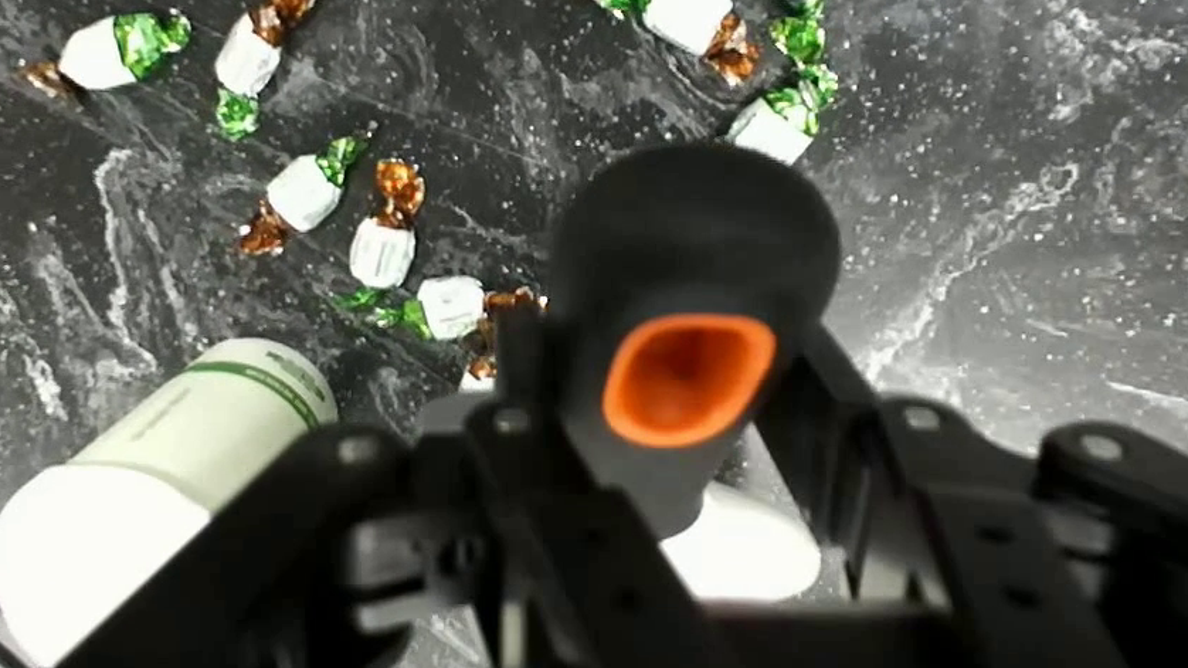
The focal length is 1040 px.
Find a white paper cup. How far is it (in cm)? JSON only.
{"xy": [95, 522], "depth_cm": 28.9}
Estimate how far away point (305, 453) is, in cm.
11.8
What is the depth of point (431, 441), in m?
0.130
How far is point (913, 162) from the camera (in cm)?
32.1
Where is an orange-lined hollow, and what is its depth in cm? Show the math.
Pixel: (695, 359)
Edges: (607, 380), (761, 380)
Apparent span = 761 - 607 = 154 px
Real span ~ 2.3 cm
Distance = focal length * real span / apparent span = 1040 * 2.3 / 154 = 15.5 cm
